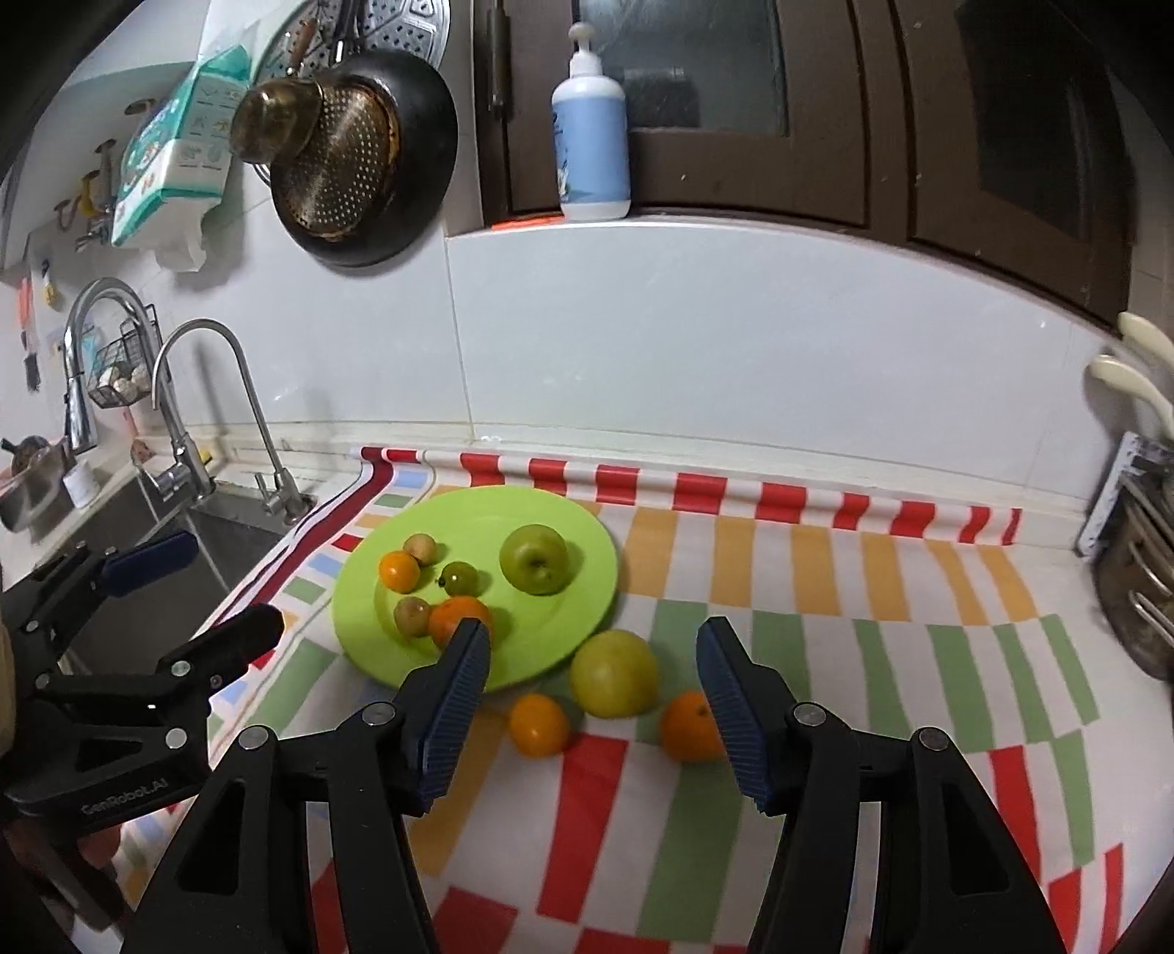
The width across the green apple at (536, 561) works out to 49 mm.
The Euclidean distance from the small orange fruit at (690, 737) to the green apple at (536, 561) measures 154 mm.
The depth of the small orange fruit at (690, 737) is 203 mm.
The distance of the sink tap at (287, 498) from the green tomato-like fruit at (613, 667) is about 428 mm.
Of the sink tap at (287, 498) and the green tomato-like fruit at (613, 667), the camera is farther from the sink tap.
